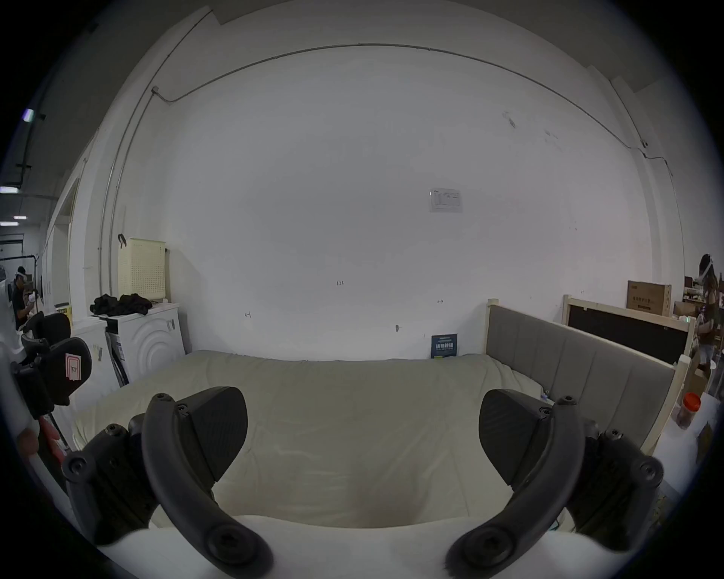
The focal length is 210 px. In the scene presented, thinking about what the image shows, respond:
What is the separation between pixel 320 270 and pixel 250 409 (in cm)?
85.3

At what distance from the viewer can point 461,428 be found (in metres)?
0.569

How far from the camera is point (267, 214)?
1256 millimetres

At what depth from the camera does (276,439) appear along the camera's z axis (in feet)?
1.784

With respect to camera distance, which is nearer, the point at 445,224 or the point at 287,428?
the point at 287,428

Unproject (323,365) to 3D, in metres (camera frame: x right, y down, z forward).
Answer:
(-0.224, 0.438, 1.175)

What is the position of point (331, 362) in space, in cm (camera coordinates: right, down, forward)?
(-18.5, 43.8, 124.0)

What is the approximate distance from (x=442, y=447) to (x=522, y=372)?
583 millimetres

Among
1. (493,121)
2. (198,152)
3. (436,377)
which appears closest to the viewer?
(436,377)

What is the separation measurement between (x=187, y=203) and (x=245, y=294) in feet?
3.210

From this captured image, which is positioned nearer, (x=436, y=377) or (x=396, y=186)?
(x=436, y=377)

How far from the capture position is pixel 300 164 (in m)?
1.222

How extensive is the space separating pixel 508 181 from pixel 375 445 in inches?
68.18

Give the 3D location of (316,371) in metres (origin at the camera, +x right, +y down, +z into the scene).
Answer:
(-0.245, 0.443, 1.089)

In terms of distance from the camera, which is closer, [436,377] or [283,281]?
[436,377]

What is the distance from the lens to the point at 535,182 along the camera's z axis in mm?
1157

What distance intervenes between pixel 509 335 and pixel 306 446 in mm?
1057

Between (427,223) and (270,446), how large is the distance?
133.6 cm

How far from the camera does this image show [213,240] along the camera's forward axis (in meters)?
1.283

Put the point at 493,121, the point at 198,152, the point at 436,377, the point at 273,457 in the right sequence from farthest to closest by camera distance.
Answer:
1. the point at 198,152
2. the point at 493,121
3. the point at 436,377
4. the point at 273,457

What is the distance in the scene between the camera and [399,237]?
4.083ft

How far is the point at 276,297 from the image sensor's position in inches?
51.17

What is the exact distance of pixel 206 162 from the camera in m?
1.241
